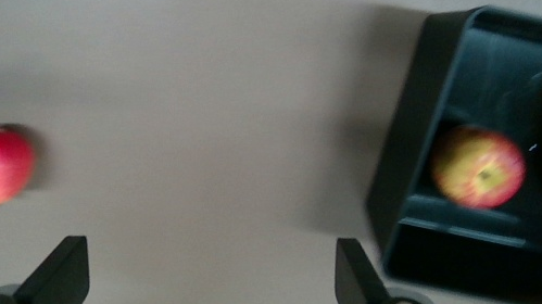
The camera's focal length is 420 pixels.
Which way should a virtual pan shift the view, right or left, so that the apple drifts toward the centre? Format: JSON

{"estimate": "right"}

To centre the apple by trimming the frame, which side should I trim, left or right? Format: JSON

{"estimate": "left"}

